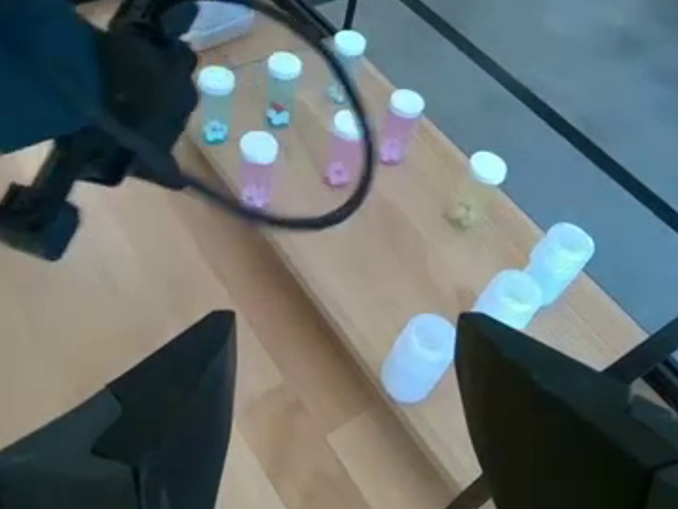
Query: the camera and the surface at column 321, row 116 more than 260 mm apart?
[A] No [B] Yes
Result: [B] Yes
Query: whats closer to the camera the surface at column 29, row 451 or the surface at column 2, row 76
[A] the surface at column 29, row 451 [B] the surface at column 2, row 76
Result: [A] the surface at column 29, row 451
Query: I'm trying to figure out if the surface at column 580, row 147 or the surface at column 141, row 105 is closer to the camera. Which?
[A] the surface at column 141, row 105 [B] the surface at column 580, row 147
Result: [A] the surface at column 141, row 105
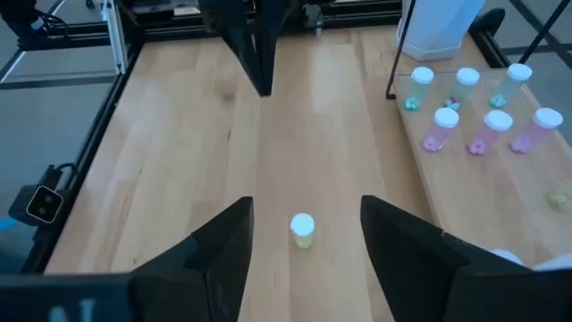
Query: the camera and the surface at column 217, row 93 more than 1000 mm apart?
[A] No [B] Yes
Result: [A] No
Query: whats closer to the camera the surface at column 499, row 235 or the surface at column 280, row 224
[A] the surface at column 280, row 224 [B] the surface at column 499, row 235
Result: [B] the surface at column 499, row 235
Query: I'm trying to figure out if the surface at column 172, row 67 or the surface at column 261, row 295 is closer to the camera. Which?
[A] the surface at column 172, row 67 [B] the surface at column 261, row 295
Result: [B] the surface at column 261, row 295
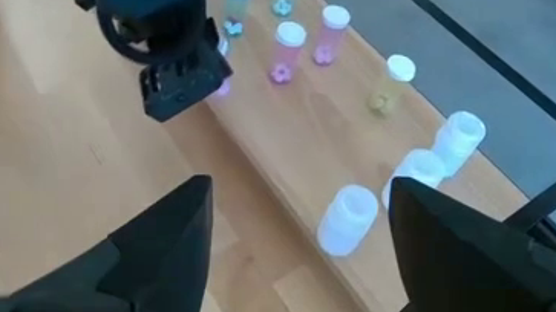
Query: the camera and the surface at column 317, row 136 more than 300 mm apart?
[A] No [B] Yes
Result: [B] Yes
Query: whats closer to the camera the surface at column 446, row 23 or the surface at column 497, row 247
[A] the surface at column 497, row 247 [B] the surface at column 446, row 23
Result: [A] the surface at column 497, row 247
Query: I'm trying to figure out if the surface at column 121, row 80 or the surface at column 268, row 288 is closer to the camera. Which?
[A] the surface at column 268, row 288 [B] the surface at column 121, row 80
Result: [A] the surface at column 268, row 288
